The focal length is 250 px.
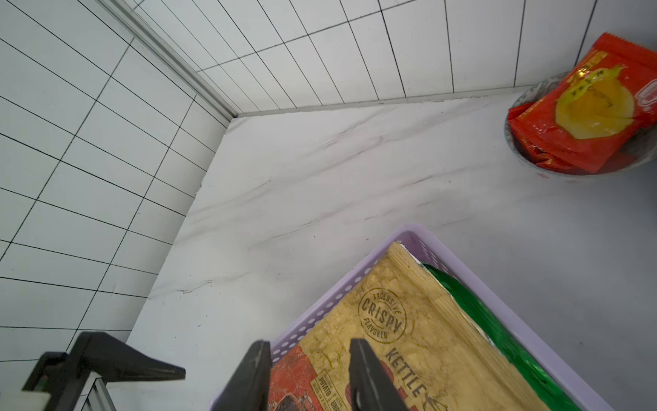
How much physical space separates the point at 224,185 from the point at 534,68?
23.88 inches

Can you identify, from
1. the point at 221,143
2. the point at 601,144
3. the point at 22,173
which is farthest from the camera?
the point at 221,143

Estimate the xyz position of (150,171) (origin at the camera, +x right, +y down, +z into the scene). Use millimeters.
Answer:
(-457, -81, 614)

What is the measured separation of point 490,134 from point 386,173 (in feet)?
0.465

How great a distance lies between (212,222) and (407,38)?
516mm

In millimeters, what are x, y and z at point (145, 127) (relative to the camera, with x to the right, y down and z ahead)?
(-455, -180, 593)

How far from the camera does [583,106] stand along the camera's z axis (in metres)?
0.261

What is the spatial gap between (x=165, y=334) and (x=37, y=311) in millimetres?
255

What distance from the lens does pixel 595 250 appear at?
0.266 m

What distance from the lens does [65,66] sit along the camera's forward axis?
0.466m

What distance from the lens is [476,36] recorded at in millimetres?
343

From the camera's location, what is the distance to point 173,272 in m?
0.586

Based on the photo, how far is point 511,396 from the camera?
19.3 centimetres

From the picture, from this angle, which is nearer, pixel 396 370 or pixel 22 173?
pixel 396 370

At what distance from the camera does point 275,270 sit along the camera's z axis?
0.443m

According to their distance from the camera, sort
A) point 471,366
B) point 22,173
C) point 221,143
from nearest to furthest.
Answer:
point 471,366
point 22,173
point 221,143

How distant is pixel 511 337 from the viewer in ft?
0.691

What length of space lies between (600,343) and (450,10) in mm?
359

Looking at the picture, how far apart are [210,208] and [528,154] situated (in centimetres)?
60.7

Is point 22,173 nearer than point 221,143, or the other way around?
point 22,173

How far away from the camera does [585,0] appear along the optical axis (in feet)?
0.915

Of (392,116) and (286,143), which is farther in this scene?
(286,143)

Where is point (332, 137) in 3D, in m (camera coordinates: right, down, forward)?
(0.005, -0.124, 0.499)
